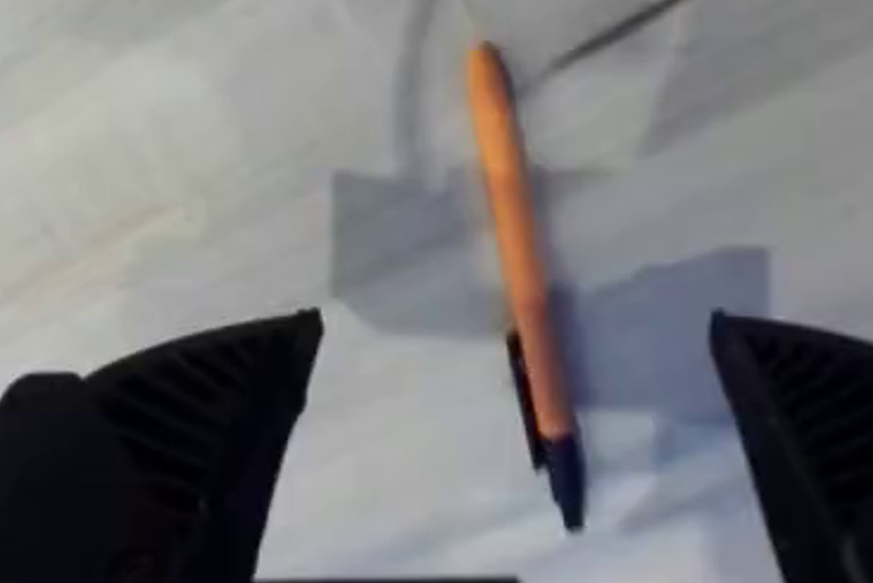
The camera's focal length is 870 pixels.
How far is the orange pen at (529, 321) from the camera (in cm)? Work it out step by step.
True span ≈ 14.7 cm
Edge pixels: (478, 47), (569, 528)
Span in pixels = √((569 - 478)² + (528 - 47)²) = 490 px
Depth = focal length × true span / span in pixels = 870 × 14.7 / 490 = 26.1 cm
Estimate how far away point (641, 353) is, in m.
0.26
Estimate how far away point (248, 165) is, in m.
0.26
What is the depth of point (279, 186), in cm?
26.0
